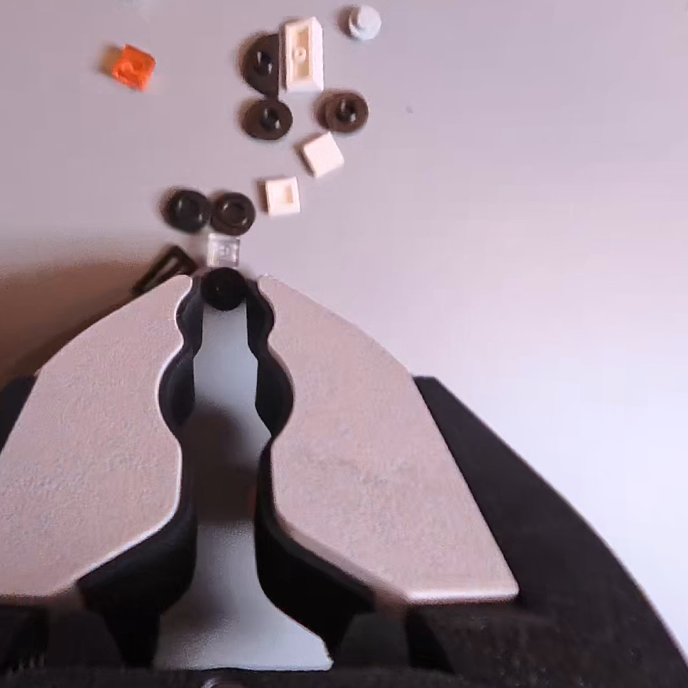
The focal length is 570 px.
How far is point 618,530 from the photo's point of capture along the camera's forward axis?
169mm

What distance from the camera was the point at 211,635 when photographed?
14.7 cm

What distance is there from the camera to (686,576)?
0.570 feet

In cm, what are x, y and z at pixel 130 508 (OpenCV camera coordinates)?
(-2.8, 2.1, 6.9)

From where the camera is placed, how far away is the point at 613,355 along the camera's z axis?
0.546 ft

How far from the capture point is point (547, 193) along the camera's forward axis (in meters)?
0.160

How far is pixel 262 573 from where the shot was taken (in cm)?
7.7

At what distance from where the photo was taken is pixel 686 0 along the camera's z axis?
16.5cm

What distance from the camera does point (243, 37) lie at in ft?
0.461

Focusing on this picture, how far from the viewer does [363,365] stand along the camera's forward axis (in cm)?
10.1

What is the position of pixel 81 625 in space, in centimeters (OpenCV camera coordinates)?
(-2.8, 2.9, 5.6)

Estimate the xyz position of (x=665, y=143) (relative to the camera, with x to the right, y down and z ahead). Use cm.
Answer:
(7.8, -5.2, 16.6)
